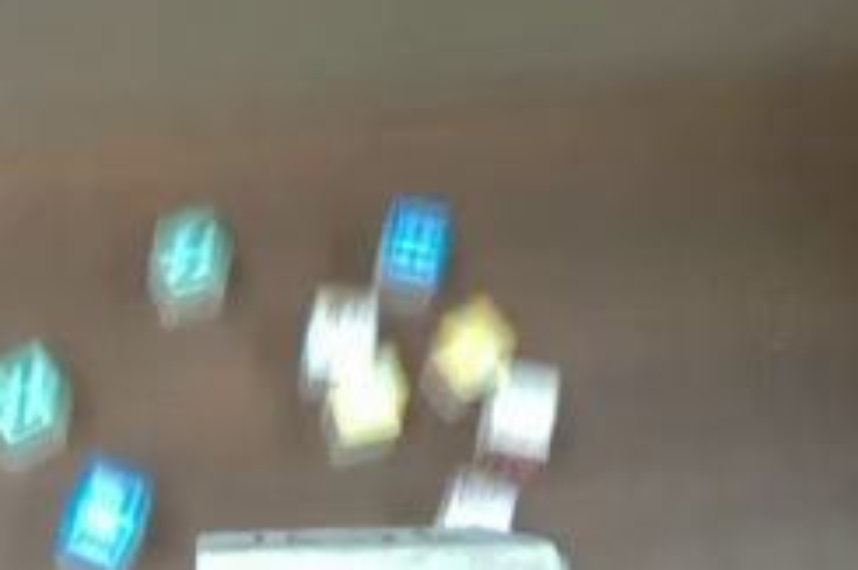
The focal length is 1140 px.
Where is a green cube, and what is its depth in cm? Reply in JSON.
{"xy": [26, 389], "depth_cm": 46.2}
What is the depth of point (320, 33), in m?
0.504
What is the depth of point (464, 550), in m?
0.100
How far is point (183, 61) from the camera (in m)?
0.497
